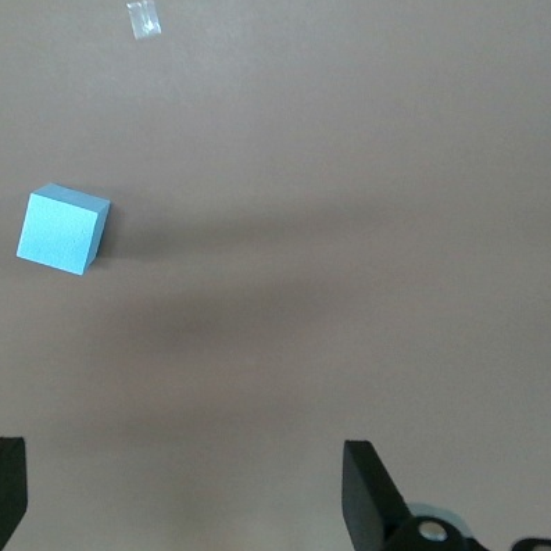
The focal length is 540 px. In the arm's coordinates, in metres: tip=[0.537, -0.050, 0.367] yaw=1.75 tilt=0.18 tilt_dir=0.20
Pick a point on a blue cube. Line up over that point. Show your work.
Blue cube: at (61, 232)
Going straight down, the gripper lands at: (208, 208)
Gap right in the picture ~ -0.129 m
Gap up in the picture ~ -0.008 m
Picture right, in the arm's axes = (cos(yaw), sin(yaw)) = (cos(1.75), sin(1.75)) = (-0.178, 0.984)
Picture up, in the arm's axes = (-sin(yaw), cos(yaw)) = (-0.984, -0.178)
Move = gap right * picture right + gap up * picture up = -0.129 * (-0.178, 0.984) + (-0.008) * (-0.984, -0.178) = (0.031, -0.126) m
Target = tip + move = (0.537, -0.050) + (0.031, -0.126) = (0.568, -0.176) m
Distance to move = sqrt(0.031**2 + (-0.126)**2) = 0.130 m
Lined up already (within 0.02 m)? 0.130 >= 0.02, so no
